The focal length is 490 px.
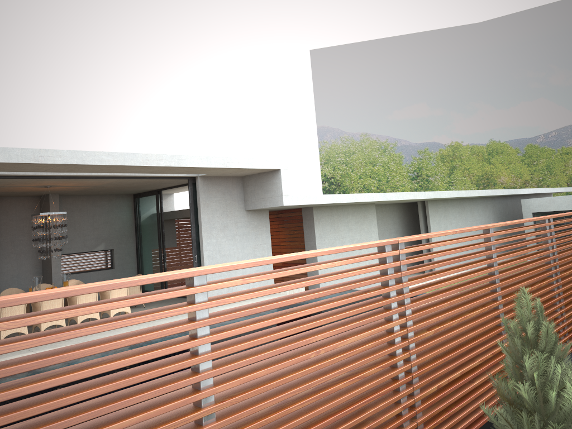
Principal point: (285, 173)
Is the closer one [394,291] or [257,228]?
[394,291]

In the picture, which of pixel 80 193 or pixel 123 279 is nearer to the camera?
pixel 123 279

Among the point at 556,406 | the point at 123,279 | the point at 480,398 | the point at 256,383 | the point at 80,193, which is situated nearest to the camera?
the point at 123,279

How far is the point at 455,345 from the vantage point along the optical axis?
4259 millimetres

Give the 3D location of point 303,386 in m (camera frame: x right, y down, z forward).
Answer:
(0.10, 1.27, 2.94)

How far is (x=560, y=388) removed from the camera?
3.45 metres

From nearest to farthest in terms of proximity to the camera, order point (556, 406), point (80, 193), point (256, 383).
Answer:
1. point (256, 383)
2. point (556, 406)
3. point (80, 193)

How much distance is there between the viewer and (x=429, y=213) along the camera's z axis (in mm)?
20191

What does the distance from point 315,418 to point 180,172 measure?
8807mm

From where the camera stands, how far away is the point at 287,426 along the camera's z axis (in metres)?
2.81

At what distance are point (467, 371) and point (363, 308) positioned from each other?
177 cm

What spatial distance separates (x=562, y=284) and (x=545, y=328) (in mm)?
3491

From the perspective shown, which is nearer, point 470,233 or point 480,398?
point 480,398

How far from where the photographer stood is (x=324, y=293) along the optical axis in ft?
10.4

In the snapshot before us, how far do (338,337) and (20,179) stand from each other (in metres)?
8.97

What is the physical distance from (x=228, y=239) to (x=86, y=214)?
5205 millimetres

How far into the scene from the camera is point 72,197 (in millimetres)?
14883

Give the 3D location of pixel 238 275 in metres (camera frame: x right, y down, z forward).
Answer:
(-1.24, 2.66, 12.86)

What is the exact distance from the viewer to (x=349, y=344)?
3475mm

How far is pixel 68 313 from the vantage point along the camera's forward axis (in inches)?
80.8

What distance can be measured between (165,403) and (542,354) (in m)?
2.57

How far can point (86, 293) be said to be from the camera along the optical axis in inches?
83.3

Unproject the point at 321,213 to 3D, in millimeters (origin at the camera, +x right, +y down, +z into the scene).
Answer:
(1112, 1255, 15479)
